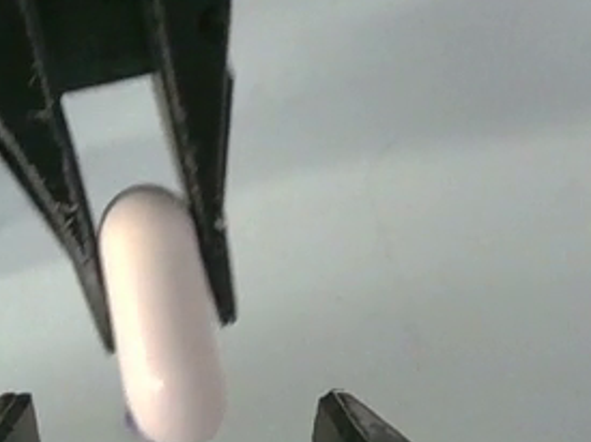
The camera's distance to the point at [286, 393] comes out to 53 cm.
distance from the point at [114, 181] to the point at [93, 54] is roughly 39 cm
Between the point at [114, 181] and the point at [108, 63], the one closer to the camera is the point at [108, 63].
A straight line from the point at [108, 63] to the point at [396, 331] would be 33 cm long.
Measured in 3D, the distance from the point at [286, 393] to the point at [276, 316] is 5 cm.
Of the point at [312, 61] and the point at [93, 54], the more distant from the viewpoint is the point at [312, 61].
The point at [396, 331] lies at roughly 55 cm from the camera.
